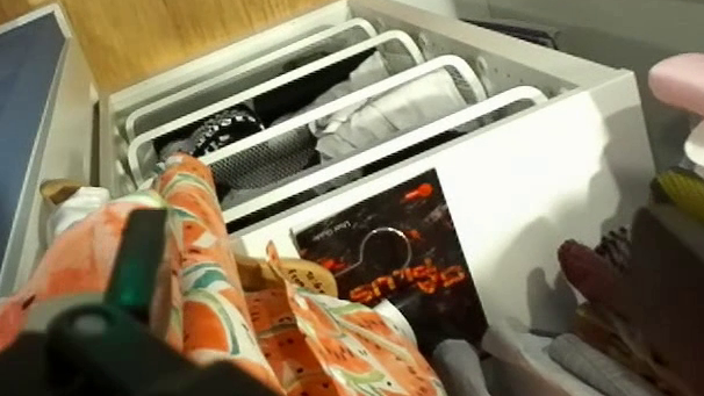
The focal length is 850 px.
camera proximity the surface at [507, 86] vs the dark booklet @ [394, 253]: The dark booklet @ [394, 253].
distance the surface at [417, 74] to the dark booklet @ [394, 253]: 13.3 inches.
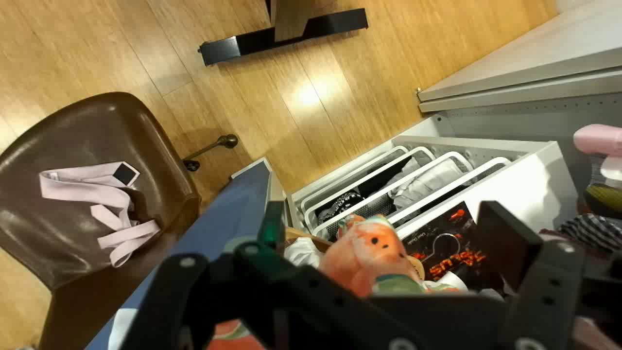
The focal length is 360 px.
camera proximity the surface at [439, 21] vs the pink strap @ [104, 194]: The pink strap @ [104, 194].
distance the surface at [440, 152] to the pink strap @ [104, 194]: 38.4 inches.
